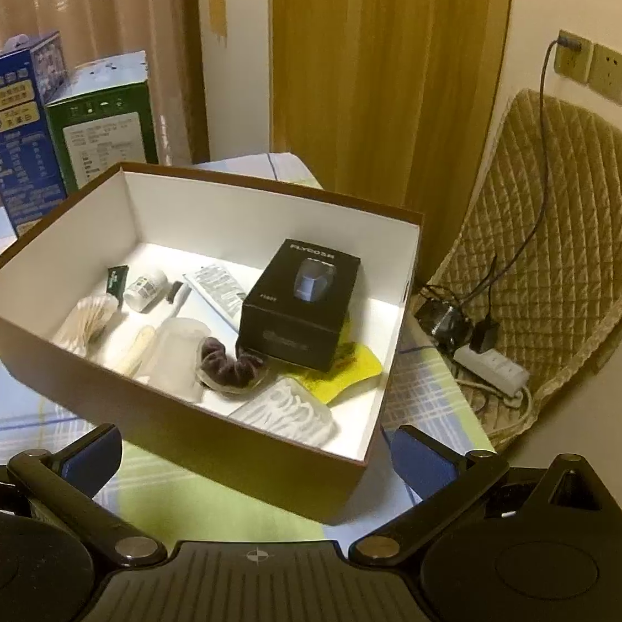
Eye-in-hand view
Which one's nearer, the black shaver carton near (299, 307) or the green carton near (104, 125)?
the black shaver carton

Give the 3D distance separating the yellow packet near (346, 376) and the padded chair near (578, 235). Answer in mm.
~535 mm

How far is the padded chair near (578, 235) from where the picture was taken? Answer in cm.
~52.0 cm

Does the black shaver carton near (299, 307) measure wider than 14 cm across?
nope

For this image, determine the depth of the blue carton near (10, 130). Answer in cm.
~38.2 cm

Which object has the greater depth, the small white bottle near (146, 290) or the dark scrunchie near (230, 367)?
the small white bottle

